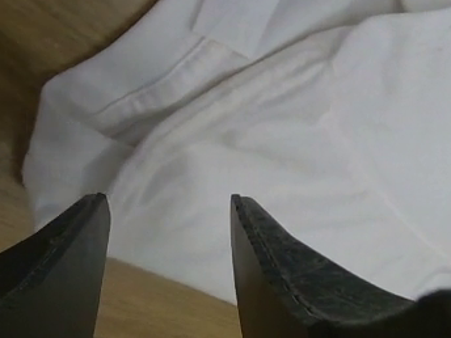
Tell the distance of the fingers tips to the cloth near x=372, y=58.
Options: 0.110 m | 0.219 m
0.110 m
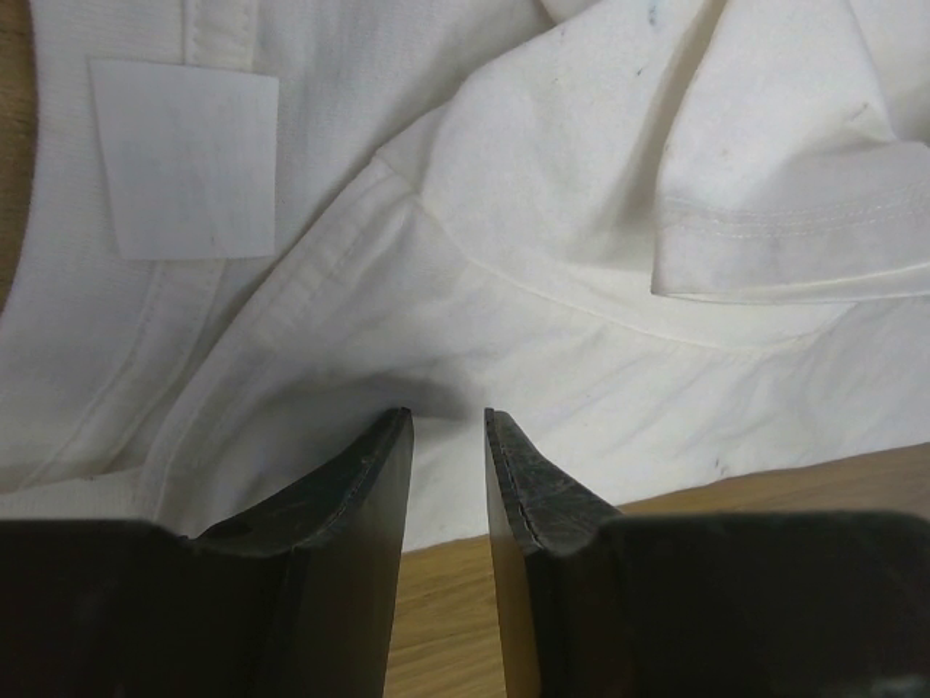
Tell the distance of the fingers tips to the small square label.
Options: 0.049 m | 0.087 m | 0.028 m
0.087 m
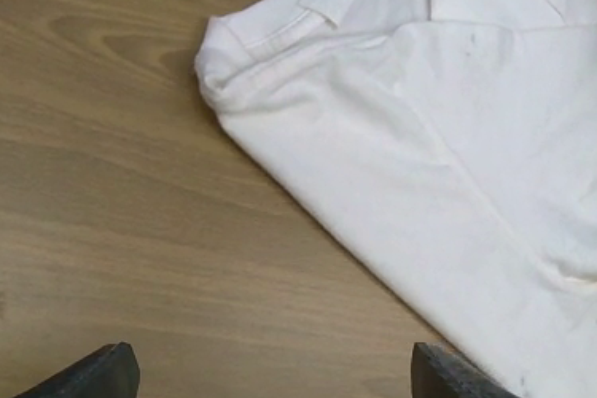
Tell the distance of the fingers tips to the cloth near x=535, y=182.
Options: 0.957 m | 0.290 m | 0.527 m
0.290 m
